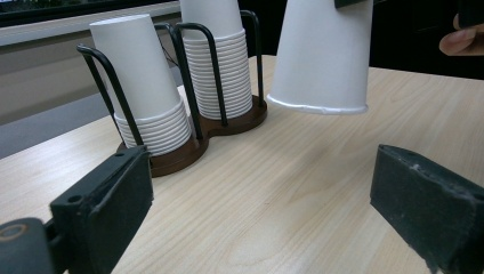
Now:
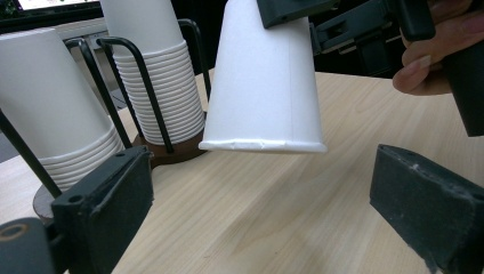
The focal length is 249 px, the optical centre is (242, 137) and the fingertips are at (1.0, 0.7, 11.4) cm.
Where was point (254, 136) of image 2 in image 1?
[317, 103]
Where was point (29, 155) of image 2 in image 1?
[129, 114]
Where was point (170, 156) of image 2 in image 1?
[225, 129]
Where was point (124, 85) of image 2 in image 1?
[189, 64]
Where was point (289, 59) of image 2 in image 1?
[353, 35]
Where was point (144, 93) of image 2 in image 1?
[208, 72]
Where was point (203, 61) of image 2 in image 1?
[258, 46]
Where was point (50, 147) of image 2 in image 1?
[141, 110]
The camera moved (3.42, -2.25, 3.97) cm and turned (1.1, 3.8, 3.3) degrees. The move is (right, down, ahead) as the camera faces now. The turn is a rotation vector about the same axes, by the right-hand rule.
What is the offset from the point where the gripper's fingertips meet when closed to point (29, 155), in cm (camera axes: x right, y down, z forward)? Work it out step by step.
Match in image 1: (129, 114)
Lens distortion: small
With the camera's turn undone = (129, 114) rotated by (-1.1, -3.8, -3.3) degrees = (108, 125)
Shift in x = 108 − 29 = 79 px
Pixels from centre = 108 − 242 = -134 px
Depth = (focal length × move right − pixels from centre × move ahead) ÷ shift = (249 × 3.42 − (-134) × 3.97) ÷ 79 = (851.58 − (-531.98)) ÷ 79 = 1383.56 ÷ 79 = 17.5 cm
Right of the camera ≈ -15.2 cm
Down from the camera ≈ 1.3 cm
Offset = (right, down, depth) − fingertips = (-15.2, 1.3, 17.5) − (1.0, 0.7, 11.4) = (-16.2, 0.6, 6.1) cm
Between the fingers? no
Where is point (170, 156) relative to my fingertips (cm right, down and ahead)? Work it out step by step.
Match in image 1: (225, 129)
Lens distortion: small
With the camera's turn undone = (225, 129) rotated by (-1.1, -3.8, -3.3) degrees = (208, 135)
Shift in x = 208 − 170 = 38 px
Pixels from centre = 208 − 242 = -34 px
Depth = (focal length × move right − pixels from centre × move ahead) ÷ shift = (249 × 3.42 − (-34) × 3.97) ÷ 38 = (851.58 − (-134.98)) ÷ 38 = 986.56 ÷ 38 = 26.0 cm
Right of the camera = (x − centre x) × depth ÷ focal length = (170 − 242) × 26.0 ÷ 249 = -7.5 cm
Down from the camera = (y − centre y) × depth ÷ focal length = (156 − 137) × 26.0 ÷ 249 = 2.0 cm
Offset = (right, down, depth) − fingertips = (-7.5, 2.0, 26.0) − (1.0, 0.7, 11.4) = (-8.5, 1.3, 14.6) cm
Between the fingers? no
